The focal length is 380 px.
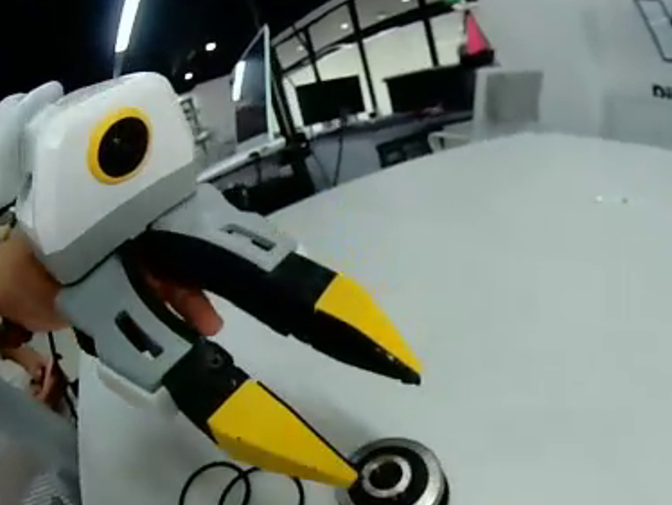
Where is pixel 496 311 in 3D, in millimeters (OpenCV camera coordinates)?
(103, 36, 226)

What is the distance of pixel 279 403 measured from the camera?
0.11 meters

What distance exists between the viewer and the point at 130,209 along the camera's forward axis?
0.424 ft

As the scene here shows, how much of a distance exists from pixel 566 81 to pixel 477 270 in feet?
7.71

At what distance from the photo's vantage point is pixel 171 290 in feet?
0.55

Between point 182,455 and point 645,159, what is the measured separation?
2.860 feet

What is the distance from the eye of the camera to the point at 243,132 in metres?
0.87

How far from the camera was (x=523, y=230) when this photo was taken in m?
0.33

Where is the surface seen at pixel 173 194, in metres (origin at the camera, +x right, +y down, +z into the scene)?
(-0.068, -0.027, 0.148)

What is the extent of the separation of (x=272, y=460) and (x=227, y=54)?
570.0 cm

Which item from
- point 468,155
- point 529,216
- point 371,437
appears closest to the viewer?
point 371,437

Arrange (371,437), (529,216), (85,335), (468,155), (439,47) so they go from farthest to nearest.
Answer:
1. (439,47)
2. (468,155)
3. (529,216)
4. (371,437)
5. (85,335)

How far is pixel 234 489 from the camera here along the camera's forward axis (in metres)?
0.15

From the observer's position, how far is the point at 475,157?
2.387 feet

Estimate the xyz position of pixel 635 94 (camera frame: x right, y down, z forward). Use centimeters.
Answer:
(168.4, -112.2, 164.7)

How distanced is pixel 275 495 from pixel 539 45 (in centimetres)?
259.3

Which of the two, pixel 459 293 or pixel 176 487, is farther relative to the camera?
pixel 459 293

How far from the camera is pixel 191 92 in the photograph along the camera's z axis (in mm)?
4922

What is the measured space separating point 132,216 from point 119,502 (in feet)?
0.53

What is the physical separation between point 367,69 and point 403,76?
30.90 inches

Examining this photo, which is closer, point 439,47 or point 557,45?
point 557,45

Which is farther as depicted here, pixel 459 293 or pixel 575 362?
pixel 459 293

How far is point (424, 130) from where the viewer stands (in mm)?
2176
